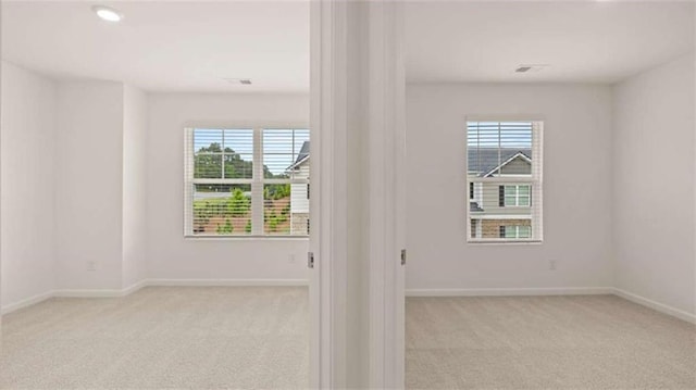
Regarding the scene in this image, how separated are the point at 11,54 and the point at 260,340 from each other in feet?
11.8

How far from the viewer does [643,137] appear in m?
4.97

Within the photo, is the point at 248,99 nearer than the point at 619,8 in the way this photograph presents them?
No

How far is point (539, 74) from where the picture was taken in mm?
5055

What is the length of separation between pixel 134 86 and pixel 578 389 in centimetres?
545

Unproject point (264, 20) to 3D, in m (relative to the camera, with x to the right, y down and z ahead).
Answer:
(-0.63, -1.33, 3.49)

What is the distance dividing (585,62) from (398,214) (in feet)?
12.7

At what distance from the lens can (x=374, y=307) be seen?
1.76m

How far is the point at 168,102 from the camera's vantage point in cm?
596

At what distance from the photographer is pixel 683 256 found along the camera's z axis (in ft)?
14.6

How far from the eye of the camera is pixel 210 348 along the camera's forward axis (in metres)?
3.50

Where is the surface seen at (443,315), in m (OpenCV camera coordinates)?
(0.94, 1.19, 4.51)

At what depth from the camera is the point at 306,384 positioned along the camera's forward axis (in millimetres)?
2834

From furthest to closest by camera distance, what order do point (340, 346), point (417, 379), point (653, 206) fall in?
1. point (653, 206)
2. point (417, 379)
3. point (340, 346)

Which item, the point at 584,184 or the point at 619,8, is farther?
the point at 584,184

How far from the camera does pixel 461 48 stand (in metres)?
4.16

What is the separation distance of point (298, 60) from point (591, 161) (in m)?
3.66

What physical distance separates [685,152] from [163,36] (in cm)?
491

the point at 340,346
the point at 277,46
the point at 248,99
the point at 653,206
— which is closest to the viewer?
the point at 340,346

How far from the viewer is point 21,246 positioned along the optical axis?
4.81 metres

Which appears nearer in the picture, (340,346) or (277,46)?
(340,346)

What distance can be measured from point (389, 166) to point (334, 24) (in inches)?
22.6

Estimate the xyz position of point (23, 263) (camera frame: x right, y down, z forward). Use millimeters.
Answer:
(-3431, 724, 4844)
